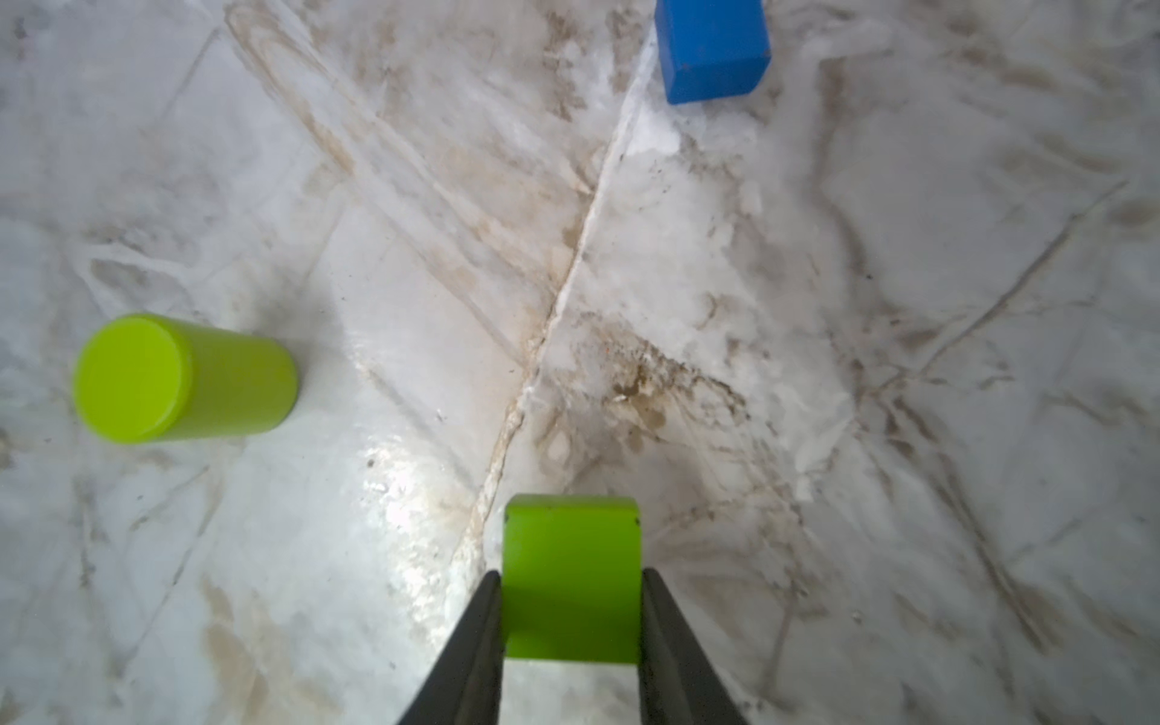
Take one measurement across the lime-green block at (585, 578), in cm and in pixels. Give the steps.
Real size ≈ 2.9 cm
Edges: (502, 576), (641, 581)
Size in the image = √((641 - 502)² + (581 - 576)²) = 139 px
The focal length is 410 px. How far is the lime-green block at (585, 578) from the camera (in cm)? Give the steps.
Depth = focal length · real size / size in the image = 410 · 2.9 / 139 = 8.6 cm
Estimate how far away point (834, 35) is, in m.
0.138
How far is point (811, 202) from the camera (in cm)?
13.4
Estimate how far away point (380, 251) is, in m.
0.137
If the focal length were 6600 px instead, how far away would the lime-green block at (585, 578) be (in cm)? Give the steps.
Depth = focal length · real size / size in the image = 6600 · 2.9 / 139 = 137.7 cm
